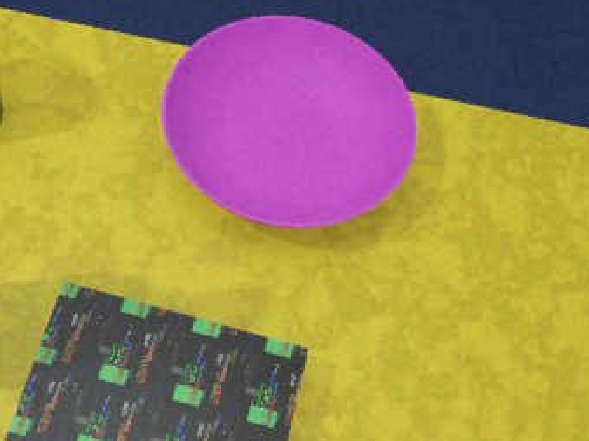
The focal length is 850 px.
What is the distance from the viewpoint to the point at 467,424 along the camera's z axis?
61.4cm

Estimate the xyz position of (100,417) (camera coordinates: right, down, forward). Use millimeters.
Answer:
(-125, 127, 531)

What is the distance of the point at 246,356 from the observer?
0.572m

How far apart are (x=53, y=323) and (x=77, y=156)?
16.3 cm

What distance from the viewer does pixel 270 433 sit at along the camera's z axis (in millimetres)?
548

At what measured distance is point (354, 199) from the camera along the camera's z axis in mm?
669

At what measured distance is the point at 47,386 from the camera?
0.535m

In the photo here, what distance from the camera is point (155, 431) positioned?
53.4 centimetres

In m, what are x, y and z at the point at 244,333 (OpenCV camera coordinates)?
(-0.034, 0.077, 0.581)

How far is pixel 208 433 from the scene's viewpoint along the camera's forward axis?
1.771 feet

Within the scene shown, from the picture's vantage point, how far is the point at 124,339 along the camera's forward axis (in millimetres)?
562

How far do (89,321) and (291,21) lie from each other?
0.304m
